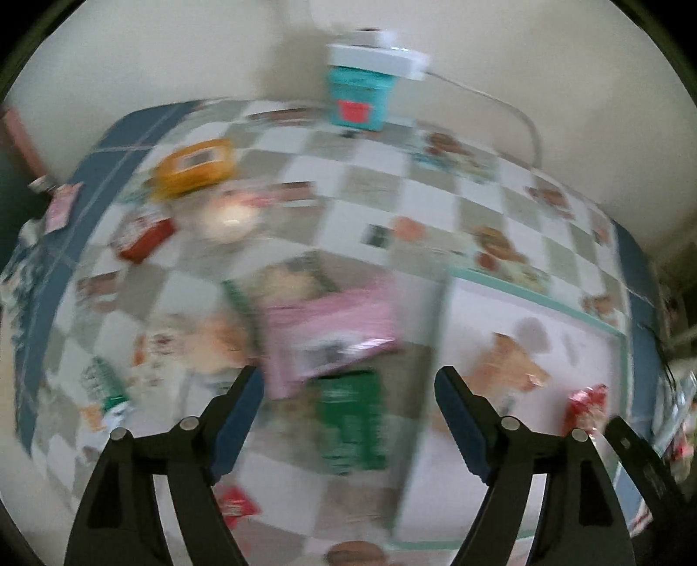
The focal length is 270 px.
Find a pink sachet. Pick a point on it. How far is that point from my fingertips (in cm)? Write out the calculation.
Where the fingertips would meet: at (347, 369), depth ~ 13.1 cm
Pink sachet: at (313, 338), depth ~ 16.5 cm
Ahead = object depth - fingertip depth = 16.5 - 13.1 = 3.4 cm
Right of the fingertips ~ -2.1 cm
Down from the fingertips ~ -1.0 cm
Distance = sqrt(ahead**2 + right**2 + down**2) = sqrt(3.4**2 + (-2.1)**2 + (-1.0)**2) = 4.1 cm
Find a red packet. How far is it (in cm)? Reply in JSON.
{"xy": [235, 506], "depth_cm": 14.7}
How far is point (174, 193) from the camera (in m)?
0.25
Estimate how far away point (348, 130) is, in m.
0.32
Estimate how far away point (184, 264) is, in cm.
22.9
